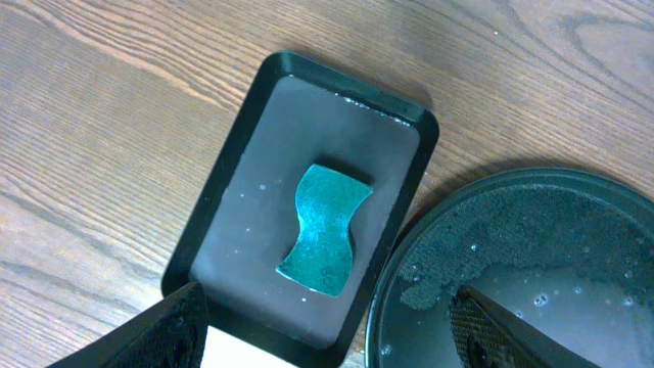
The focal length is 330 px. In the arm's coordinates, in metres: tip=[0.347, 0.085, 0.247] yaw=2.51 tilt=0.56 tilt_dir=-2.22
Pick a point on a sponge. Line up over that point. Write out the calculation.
Sponge: at (330, 194)
Where the gripper would land: (325, 243)
Gap right in the picture ≈ 0.004 m
Gap up in the picture ≈ 0.047 m
Picture right, in the arm's axes = (cos(yaw), sin(yaw)) = (cos(2.51), sin(2.51)) = (-0.807, 0.590)
Picture up, in the arm's axes = (-sin(yaw), cos(yaw)) = (-0.590, -0.807)
Move = gap right × picture right + gap up × picture up = 0.004 × (-0.807, 0.590) + 0.047 × (-0.590, -0.807) = (-0.031, -0.036) m
New position = tip + move = (0.347, 0.085) + (-0.031, -0.036) = (0.316, 0.049) m
Length of the move = √((-0.031)² + (-0.036)²) = 0.048 m
Lined up before moving (within 0.02 m)? 0.048 ≥ 0.02, so no
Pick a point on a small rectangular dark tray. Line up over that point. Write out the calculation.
Small rectangular dark tray: at (317, 118)
Where the gripper would land: (325, 243)
Gap right in the picture ≈ -0.011 m
Gap up in the picture ≈ 0.133 m
Picture right, in the arm's axes = (cos(yaw), sin(yaw)) = (cos(2.51), sin(2.51)) = (-0.807, 0.590)
Picture up, in the arm's axes = (-sin(yaw), cos(yaw)) = (-0.590, -0.807)
Move = gap right × picture right + gap up × picture up = -0.011 × (-0.807, 0.590) + 0.133 × (-0.590, -0.807) = (-0.070, -0.114) m
New position = tip + move = (0.347, 0.085) + (-0.070, -0.114) = (0.277, -0.029) m
Length of the move = √((-0.070)² + (-0.114)²) = 0.134 m
Lined up before moving (within 0.02 m)? 0.134 ≥ 0.02, so no
